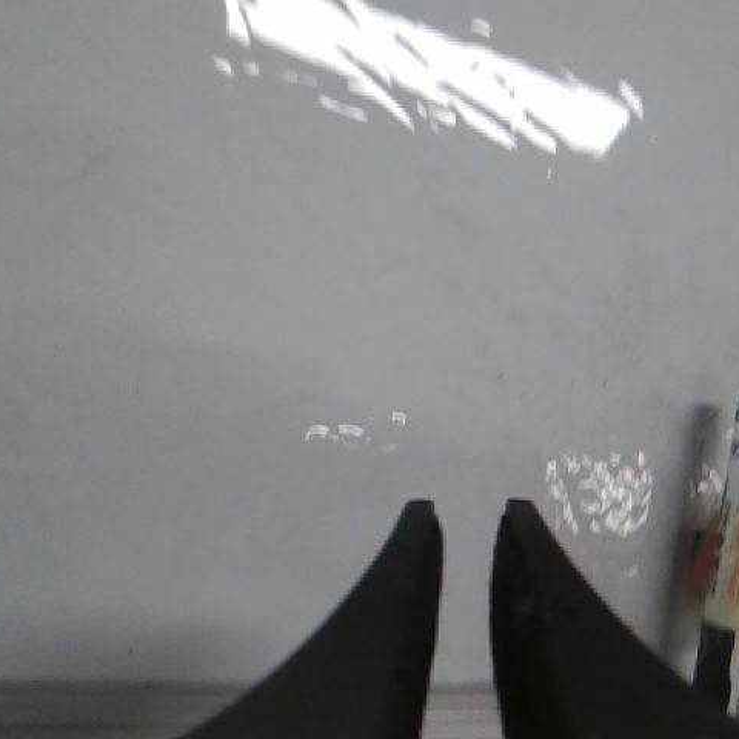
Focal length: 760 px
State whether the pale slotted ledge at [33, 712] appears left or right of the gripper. Left, no doubt.
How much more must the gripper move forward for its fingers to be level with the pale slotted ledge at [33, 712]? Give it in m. Approximately 0.056 m.
